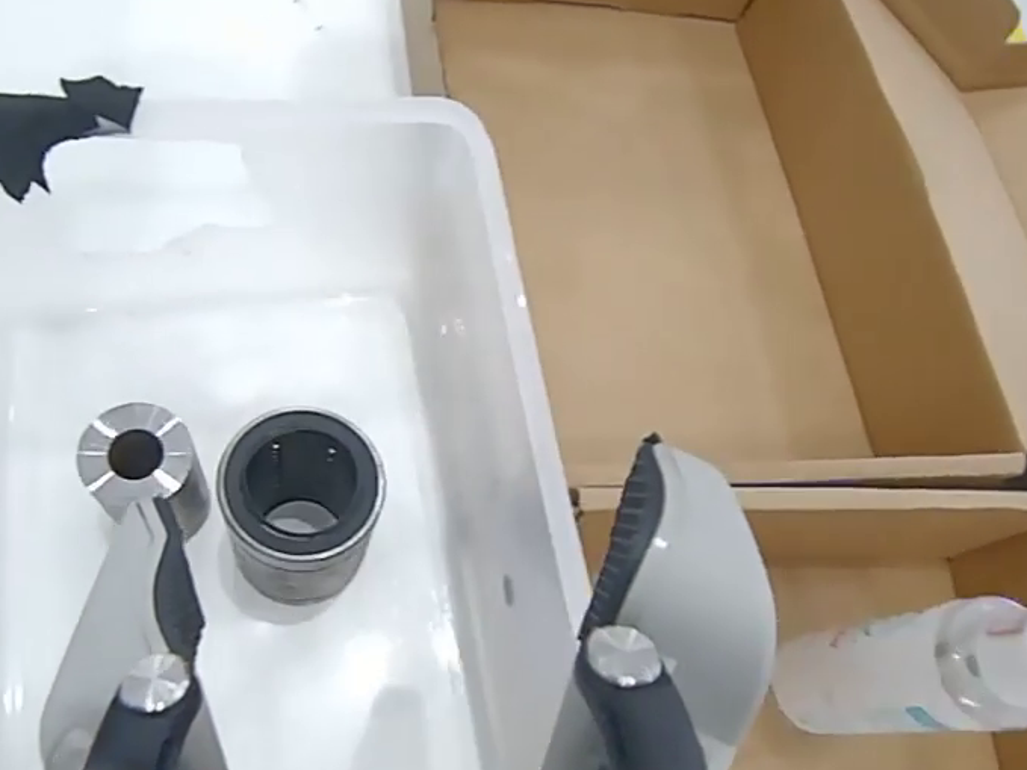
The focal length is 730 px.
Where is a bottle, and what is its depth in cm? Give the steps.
Pixel: (982, 660)
Edge pixels: (976, 599), (980, 729)
Span in pixels = sqrt((980 - 976)**2 + (729 - 599)**2) = 130 px
Physical span ~ 3.8 cm
Distance from the camera = focal length * physical span / span in pixels = 730 * 3.8 / 130 = 21.3 cm
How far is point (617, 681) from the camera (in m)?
0.086
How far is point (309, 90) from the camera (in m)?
0.364
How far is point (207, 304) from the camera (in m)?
0.314
